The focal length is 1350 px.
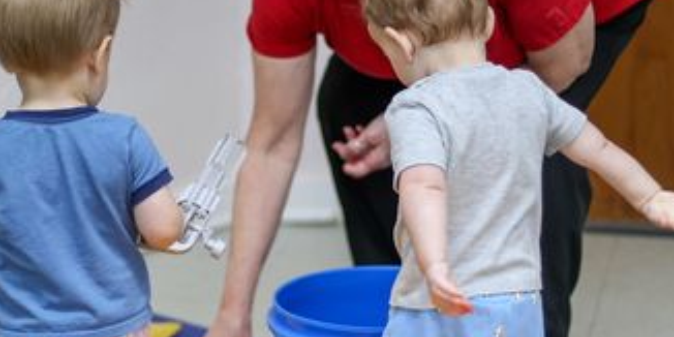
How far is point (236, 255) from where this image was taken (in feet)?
6.95

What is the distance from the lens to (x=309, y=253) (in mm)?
3273

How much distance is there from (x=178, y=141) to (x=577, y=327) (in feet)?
3.88

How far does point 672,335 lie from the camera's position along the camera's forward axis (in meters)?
2.64

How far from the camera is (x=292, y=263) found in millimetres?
3190

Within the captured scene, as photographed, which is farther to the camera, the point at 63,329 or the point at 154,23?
the point at 154,23

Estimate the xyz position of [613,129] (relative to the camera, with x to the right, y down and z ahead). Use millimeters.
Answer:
(683, -97, 3320)

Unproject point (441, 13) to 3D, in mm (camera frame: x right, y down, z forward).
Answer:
(119, -177, 1533)

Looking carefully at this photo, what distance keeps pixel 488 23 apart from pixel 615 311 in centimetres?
135

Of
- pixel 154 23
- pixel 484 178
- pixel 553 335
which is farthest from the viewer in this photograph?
pixel 154 23

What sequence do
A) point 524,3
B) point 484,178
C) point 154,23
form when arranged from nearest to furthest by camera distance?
point 484,178, point 524,3, point 154,23

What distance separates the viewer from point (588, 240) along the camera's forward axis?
10.8ft

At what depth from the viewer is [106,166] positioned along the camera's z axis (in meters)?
1.56

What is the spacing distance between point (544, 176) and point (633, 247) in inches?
47.0

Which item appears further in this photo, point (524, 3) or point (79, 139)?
point (524, 3)

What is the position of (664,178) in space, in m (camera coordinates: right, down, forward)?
(0.81, 0.03, 3.32)

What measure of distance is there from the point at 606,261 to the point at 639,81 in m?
0.47

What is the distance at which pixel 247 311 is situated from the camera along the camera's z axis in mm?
2109

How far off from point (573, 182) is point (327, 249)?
1181mm

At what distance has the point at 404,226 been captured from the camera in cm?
158

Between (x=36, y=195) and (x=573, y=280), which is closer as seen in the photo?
(x=36, y=195)

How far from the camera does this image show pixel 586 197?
7.53ft

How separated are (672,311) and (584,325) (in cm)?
22
